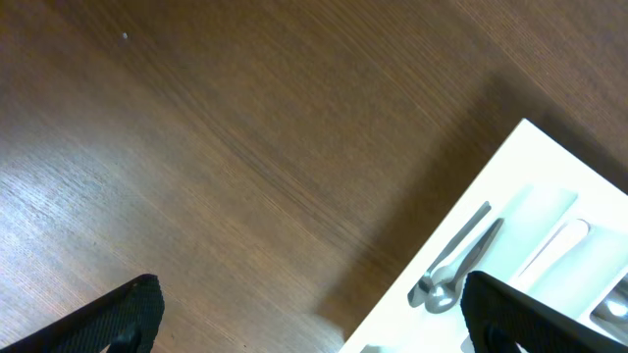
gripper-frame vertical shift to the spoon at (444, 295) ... down 8.0 inches
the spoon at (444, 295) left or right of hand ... right
